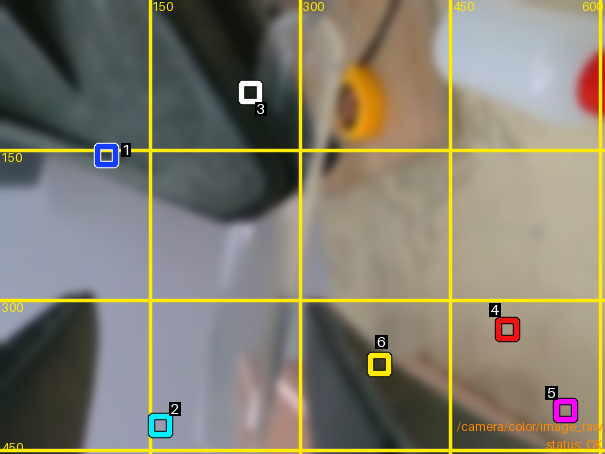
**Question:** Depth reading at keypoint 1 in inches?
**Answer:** 4.4

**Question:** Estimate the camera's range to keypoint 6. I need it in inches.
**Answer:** 4.3

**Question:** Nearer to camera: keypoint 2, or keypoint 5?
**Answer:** keypoint 5

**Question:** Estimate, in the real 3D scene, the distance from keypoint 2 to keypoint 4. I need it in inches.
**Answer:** 13.4

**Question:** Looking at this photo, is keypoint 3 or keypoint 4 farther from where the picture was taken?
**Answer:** keypoint 4

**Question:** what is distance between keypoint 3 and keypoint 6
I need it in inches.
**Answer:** 1.7

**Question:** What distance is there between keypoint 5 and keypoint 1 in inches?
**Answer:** 17.1

